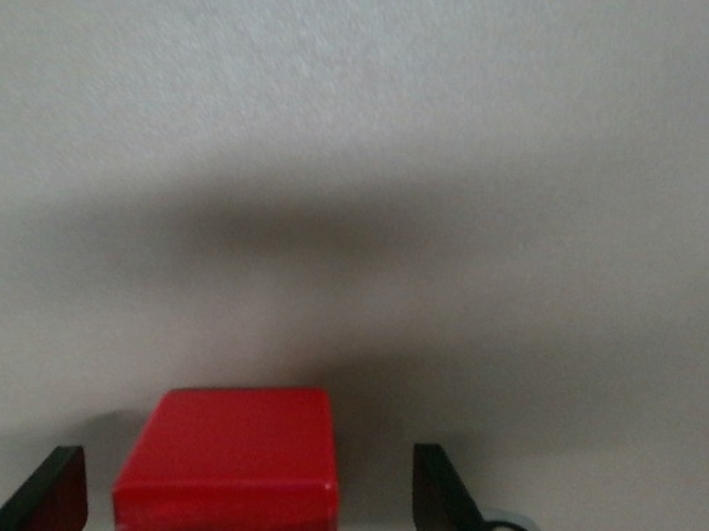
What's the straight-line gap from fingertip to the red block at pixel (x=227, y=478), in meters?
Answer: I'd put it at 0.044 m.
